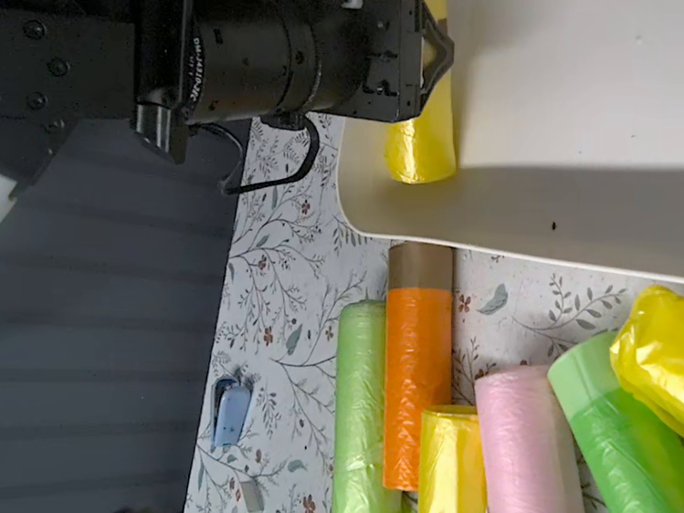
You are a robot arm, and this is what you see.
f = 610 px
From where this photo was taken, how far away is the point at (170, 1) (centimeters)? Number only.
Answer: 25.0
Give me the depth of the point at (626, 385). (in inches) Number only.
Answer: 10.6
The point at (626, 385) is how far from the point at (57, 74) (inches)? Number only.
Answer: 10.2
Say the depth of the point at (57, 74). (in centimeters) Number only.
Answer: 24.1
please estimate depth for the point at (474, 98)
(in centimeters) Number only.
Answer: 43.1
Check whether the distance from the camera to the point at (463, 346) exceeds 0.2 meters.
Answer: Yep.
